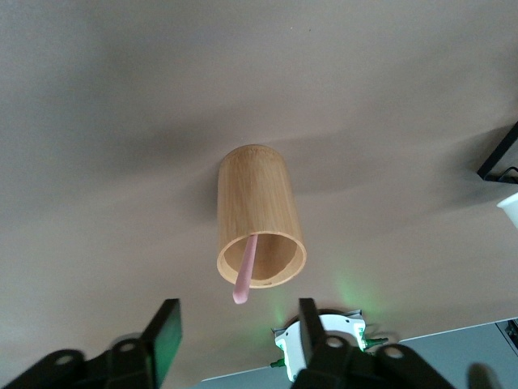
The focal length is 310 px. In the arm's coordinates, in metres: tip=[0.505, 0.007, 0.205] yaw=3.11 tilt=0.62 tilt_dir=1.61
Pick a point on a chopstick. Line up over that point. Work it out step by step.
Chopstick: pixel (245, 271)
Spot straight below the gripper: (239, 287)
Gap right in the picture ~ 0.003 m
Gap up in the picture ~ -0.005 m (measured parallel to the ground, though from here the point appears above the landing spot)
Picture right, in the arm's axes = (cos(yaw), sin(yaw)) = (cos(3.11), sin(3.11)) = (-1.000, 0.032)
Picture up, in the arm's axes = (-sin(yaw), cos(yaw)) = (-0.032, -1.000)
Move = gap right * picture right + gap up * picture up = 0.003 * (-1.000, 0.032) + (-0.005) * (-0.032, -1.000) = (-0.003, 0.005) m
Goal = tip + move = (0.505, 0.007) + (-0.003, 0.005) = (0.502, 0.012) m
Distance to move = sqrt((-0.003)**2 + 0.005**2) = 0.006 m
Lined up to begin with (within 0.02 m)? 0.006 < 0.02, so yes
